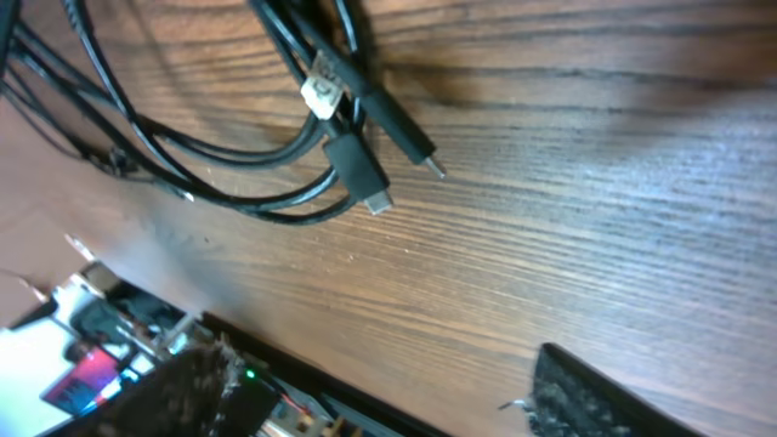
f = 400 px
Aiming the tool tip at the black USB plug at [349, 153] without moving forward requires 1.1 cm to the left and 3.9 cm up.
The approach-axis offset between the TCP and the black USB plug at [349, 153] is 4.4 cm.
